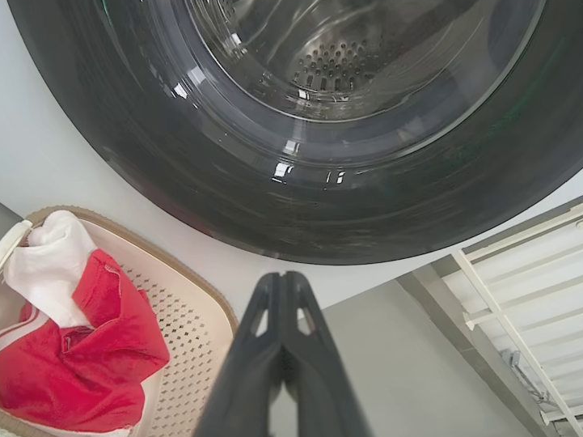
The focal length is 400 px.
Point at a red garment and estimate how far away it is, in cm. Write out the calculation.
Pixel: (71, 372)
Edges: (45, 323), (140, 414)
Size in pixels = sqrt((140 - 45)**2 + (414 - 323)**2) = 132 px
Real size ~ 13.8 cm
Distance = focal length * real size / size in pixels = 400 * 13.8 / 132 = 41.8 cm
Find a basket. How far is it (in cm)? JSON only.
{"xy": [193, 311], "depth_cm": 54.8}
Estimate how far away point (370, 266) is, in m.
0.496
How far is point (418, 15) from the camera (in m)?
0.336
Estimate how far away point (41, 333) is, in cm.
39.7
